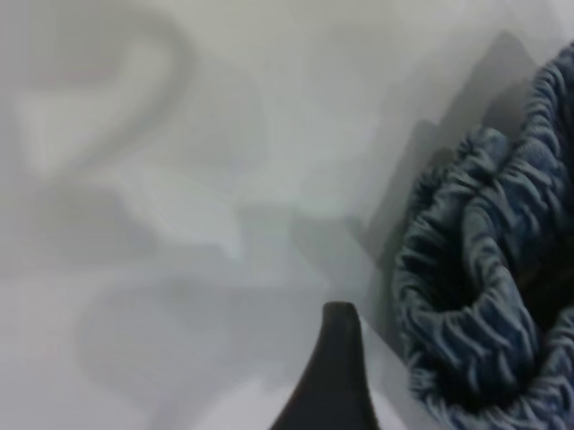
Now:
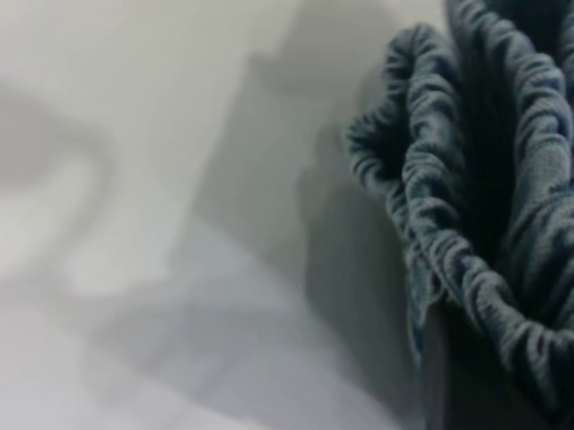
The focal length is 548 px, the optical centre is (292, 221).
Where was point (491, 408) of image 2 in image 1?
on the gripper
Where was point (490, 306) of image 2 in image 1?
moved
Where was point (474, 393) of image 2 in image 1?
on the gripper
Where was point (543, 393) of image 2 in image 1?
on the gripper
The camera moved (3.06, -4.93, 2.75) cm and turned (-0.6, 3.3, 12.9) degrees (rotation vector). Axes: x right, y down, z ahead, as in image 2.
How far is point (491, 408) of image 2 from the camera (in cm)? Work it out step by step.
Same point in image 1: it moves with the camera, so can't triangulate
Depth by eye: about 8.3 cm
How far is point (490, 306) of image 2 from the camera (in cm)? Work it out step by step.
Same point in image 1: it moved, so can't triangulate
Depth by eye: about 9.8 cm
